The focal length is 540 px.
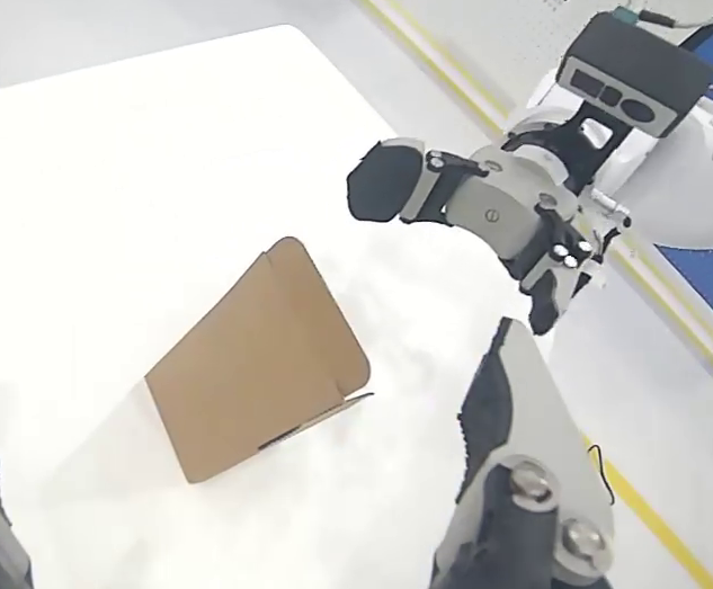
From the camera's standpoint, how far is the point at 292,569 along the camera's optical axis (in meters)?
0.362

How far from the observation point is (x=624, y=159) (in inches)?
16.69

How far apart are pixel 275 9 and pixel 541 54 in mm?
1449

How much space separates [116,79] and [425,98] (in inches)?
100.29

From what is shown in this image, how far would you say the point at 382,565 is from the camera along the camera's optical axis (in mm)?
417

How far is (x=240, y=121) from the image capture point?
59.5cm

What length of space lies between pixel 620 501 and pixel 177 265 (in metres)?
1.946

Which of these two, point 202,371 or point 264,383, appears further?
point 202,371

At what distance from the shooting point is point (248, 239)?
502 millimetres

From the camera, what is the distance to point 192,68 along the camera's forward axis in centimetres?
58.5

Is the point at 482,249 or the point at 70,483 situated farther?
the point at 482,249

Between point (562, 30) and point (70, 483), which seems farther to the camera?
point (562, 30)

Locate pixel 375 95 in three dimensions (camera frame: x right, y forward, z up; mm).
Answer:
(84, 2503, 892)

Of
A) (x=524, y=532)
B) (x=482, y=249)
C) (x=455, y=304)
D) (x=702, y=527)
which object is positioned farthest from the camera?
(x=702, y=527)

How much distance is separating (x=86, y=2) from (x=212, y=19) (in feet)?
1.744

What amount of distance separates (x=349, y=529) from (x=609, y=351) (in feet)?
7.638

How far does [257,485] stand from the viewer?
14.80 inches

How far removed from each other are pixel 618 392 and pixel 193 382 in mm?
2326

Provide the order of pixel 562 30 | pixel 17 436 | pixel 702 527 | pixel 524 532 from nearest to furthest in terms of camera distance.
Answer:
1. pixel 524 532
2. pixel 17 436
3. pixel 702 527
4. pixel 562 30

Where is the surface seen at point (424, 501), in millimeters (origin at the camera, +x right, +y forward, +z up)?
(58, 486, -179)

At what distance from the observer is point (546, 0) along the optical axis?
2.889 meters

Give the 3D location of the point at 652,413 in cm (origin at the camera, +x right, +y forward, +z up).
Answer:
(116.9, 243.3, -47.9)

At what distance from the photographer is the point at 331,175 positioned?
660 mm
